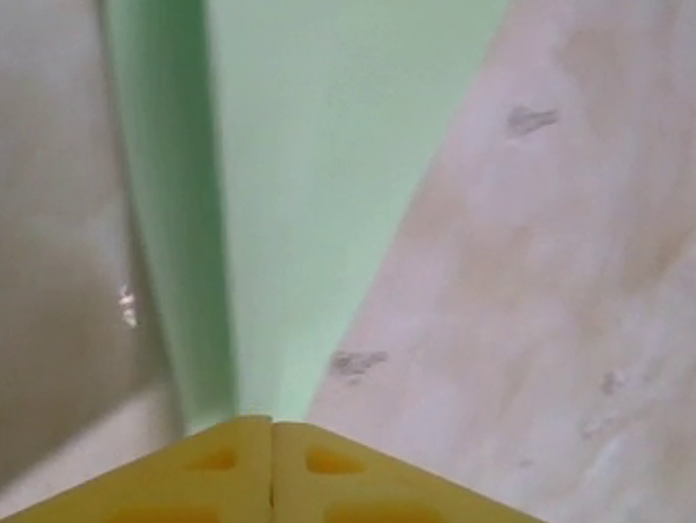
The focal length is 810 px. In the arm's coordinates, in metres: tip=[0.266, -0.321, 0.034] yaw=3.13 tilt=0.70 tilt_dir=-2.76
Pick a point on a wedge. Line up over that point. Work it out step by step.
Wedge: at (323, 39)
Spot straight below the gripper: (184, 396)
Gap right in the picture ~ 0.022 m
Gap up in the picture ~ 0.047 m
Picture right, in the arm's axes = (cos(yaw), sin(yaw)) = (cos(3.13), sin(3.13)) = (-1.000, 0.012)
Picture up, in the arm's axes = (-sin(yaw), cos(yaw)) = (-0.012, -1.000)
Move = gap right * picture right + gap up * picture up = 0.022 * (-1.000, 0.012) + 0.047 * (-0.012, -1.000) = (-0.023, -0.047) m
Target = tip + move = (0.266, -0.321) + (-0.023, -0.047) = (0.243, -0.368) m
Distance to move = sqrt((-0.023)**2 + (-0.047)**2) = 0.052 m
Already lined up (within 0.02 m)? 0.052 >= 0.02, so no
